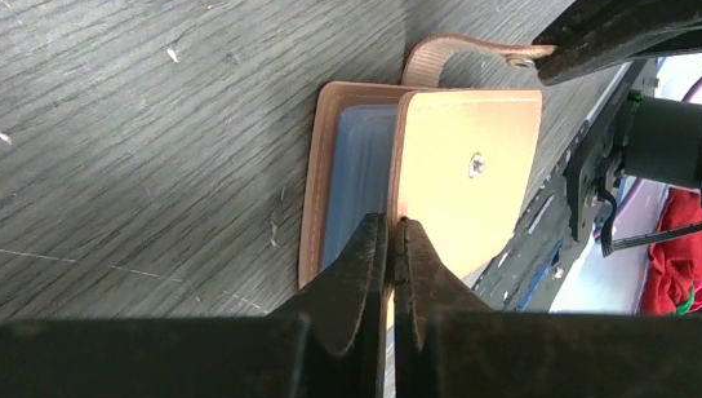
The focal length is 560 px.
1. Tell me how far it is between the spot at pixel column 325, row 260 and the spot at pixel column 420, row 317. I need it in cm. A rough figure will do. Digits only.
9
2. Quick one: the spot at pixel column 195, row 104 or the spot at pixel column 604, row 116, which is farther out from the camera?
spot at pixel column 604, row 116
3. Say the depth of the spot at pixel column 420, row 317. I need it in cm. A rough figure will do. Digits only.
8
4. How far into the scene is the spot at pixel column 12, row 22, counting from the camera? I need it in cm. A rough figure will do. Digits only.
9
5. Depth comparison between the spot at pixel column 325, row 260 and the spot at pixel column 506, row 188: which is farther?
spot at pixel column 506, row 188
